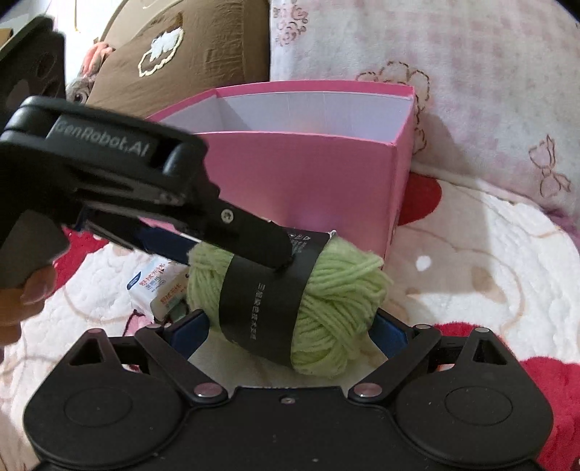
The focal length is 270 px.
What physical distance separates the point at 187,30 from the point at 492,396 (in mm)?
537

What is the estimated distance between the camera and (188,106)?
1.023 feet

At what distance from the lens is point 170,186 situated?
0.060m

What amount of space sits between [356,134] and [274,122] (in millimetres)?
115

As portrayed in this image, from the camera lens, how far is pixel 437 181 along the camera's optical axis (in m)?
0.278

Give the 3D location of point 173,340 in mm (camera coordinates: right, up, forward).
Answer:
(-43, -34, 93)

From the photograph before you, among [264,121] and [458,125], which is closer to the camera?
[458,125]

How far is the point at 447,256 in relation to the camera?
0.627ft

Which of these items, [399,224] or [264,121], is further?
[264,121]

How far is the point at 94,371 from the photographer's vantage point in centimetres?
5.4

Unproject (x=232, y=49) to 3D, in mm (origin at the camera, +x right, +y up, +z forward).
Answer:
(-81, 305, 319)

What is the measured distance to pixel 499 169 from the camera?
0.754 feet

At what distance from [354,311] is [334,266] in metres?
0.021

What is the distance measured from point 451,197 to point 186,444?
0.305 m

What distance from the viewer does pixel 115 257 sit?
9.98 inches

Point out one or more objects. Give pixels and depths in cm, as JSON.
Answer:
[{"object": "pink checked pillow", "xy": [471, 73], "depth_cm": 19.7}, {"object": "brown cushion", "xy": [181, 54], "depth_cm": 33.8}]

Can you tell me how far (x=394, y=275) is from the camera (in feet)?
0.618

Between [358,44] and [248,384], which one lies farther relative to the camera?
[358,44]
